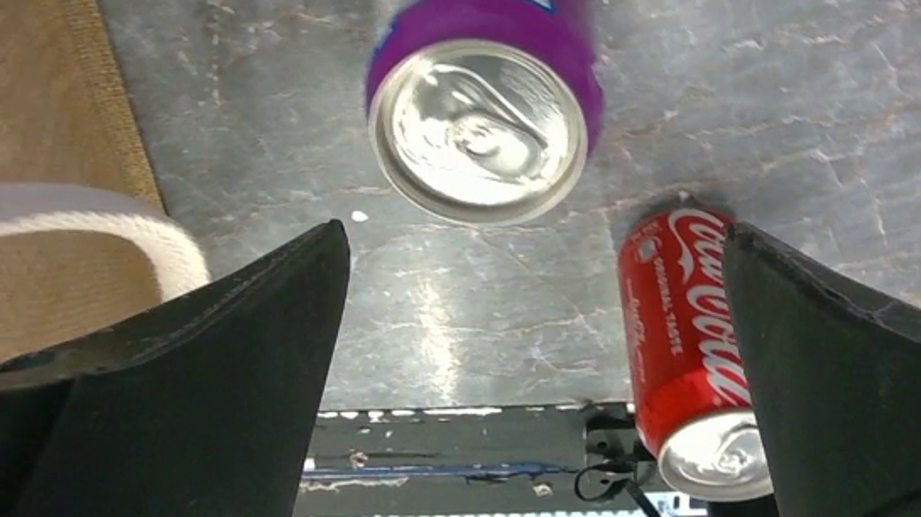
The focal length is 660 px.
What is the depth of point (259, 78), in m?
0.284
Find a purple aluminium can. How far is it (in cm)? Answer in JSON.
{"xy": [485, 105], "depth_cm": 16.0}
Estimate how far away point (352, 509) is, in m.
0.464
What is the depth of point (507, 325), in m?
0.364
